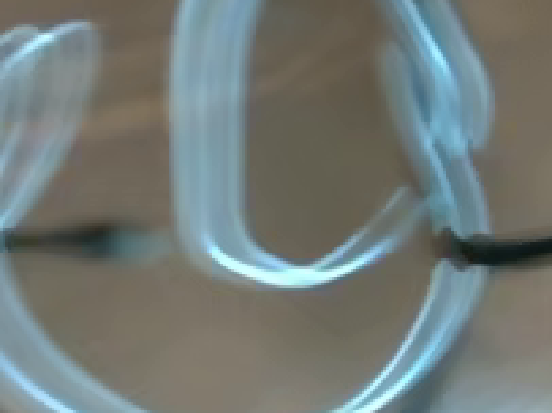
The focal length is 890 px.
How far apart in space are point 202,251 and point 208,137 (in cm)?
6.0

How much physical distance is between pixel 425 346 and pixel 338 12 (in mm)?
214

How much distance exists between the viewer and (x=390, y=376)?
0.517m

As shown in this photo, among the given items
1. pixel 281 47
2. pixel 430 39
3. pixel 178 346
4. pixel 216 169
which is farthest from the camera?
pixel 430 39

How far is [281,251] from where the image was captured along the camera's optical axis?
47.6 cm

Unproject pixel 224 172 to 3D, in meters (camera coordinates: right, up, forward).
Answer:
(-0.027, 0.017, 0.458)

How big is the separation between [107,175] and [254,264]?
0.096 meters

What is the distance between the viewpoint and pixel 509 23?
27.75 inches

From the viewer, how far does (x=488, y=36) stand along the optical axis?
677 mm

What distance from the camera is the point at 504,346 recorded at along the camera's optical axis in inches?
23.97

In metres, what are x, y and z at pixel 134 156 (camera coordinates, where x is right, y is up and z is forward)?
(-0.067, 0.023, 0.419)

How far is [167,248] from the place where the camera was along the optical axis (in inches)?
16.57

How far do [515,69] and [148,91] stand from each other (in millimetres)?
366

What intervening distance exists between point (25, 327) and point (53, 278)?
2.5cm

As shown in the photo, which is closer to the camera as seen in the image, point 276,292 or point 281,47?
point 276,292

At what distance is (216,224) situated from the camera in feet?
1.464

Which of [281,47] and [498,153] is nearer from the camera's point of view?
[281,47]

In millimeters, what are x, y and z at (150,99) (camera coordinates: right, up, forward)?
(-61, 52, 433)

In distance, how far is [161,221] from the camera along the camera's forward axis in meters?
0.423

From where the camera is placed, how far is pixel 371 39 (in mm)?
571

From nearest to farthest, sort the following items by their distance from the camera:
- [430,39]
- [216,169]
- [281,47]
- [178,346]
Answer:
[178,346] < [216,169] < [281,47] < [430,39]

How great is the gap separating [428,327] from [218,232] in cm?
17.5
